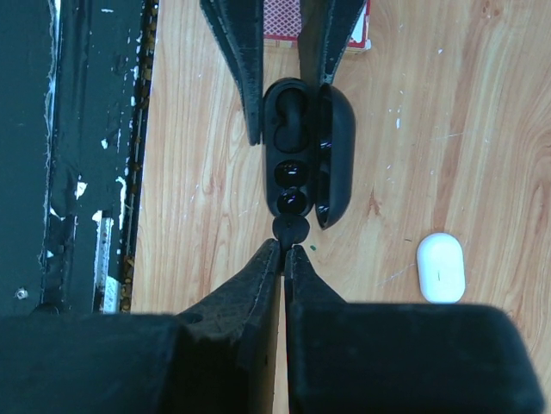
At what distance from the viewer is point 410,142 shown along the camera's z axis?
318 millimetres

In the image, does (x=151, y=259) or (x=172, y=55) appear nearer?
(x=172, y=55)

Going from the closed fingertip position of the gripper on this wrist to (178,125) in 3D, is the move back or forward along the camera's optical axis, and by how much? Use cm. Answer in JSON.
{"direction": "forward", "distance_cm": 16.5}

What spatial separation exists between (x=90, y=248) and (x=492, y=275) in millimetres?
369

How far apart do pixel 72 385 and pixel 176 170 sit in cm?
30.0

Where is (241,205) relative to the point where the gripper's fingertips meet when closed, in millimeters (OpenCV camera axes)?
(-33, -18, 176)

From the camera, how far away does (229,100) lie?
0.31m

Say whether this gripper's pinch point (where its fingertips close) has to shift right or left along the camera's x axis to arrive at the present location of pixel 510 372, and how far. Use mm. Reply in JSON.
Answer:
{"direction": "right", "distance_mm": 16}

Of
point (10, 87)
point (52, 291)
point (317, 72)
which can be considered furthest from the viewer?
point (52, 291)

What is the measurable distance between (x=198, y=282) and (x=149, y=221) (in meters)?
0.07

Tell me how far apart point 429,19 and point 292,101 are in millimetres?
219

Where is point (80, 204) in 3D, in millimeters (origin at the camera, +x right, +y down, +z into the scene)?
(-165, -2, 324)

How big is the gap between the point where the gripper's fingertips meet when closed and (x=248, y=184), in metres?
0.18

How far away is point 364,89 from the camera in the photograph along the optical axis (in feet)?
1.02

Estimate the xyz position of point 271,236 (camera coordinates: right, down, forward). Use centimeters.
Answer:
(-0.3, 2.6, 33.0)

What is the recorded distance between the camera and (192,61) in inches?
12.04

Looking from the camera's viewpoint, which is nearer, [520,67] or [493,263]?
[520,67]

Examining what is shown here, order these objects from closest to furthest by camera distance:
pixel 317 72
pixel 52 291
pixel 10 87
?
pixel 317 72 → pixel 10 87 → pixel 52 291

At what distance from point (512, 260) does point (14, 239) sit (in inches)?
17.62

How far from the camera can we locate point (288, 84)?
0.521 feet

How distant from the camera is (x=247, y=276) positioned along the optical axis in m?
0.11

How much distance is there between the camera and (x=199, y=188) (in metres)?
0.32

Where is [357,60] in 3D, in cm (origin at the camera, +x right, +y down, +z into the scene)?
(7.0, -12.3, 30.7)

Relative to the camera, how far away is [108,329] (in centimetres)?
3.4

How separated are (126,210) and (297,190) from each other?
0.684 feet

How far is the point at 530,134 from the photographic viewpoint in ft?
1.04
